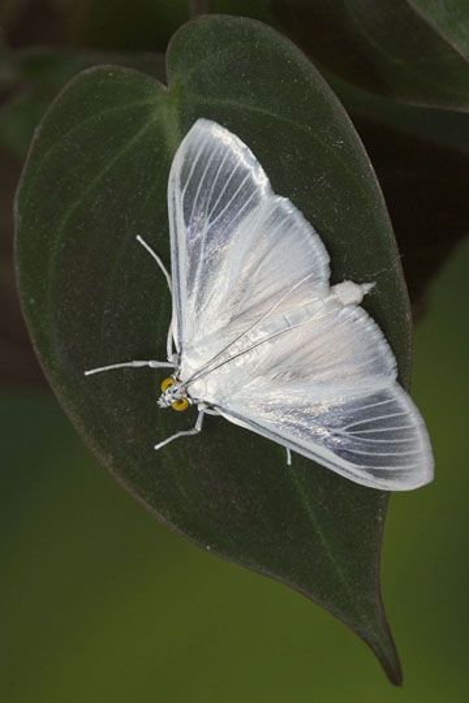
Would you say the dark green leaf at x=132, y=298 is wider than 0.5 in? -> yes
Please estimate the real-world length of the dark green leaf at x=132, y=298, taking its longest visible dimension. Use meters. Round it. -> 0.04 m
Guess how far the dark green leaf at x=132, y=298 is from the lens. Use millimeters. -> 116 mm
